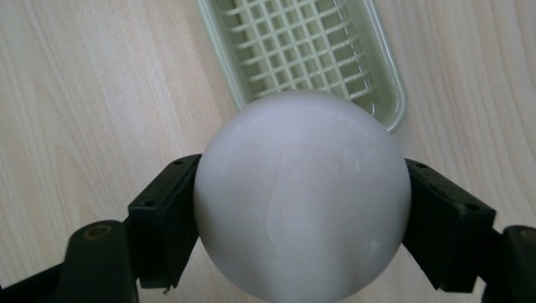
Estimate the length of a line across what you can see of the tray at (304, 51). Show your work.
Real span ≈ 8.9 cm
Edges: (221, 66), (396, 66)
Span in the image = 396 - 221 = 175 px
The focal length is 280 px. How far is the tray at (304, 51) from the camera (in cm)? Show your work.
Distance from the camera = focal length · real span / span in the image = 280 · 8.9 / 175 = 14.2 cm
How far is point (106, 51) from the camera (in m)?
0.171
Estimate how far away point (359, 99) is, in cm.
15.8
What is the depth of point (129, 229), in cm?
6.6
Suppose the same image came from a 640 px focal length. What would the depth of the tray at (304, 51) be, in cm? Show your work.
Distance from the camera = focal length · real span / span in the image = 640 · 8.9 / 175 = 32.5 cm
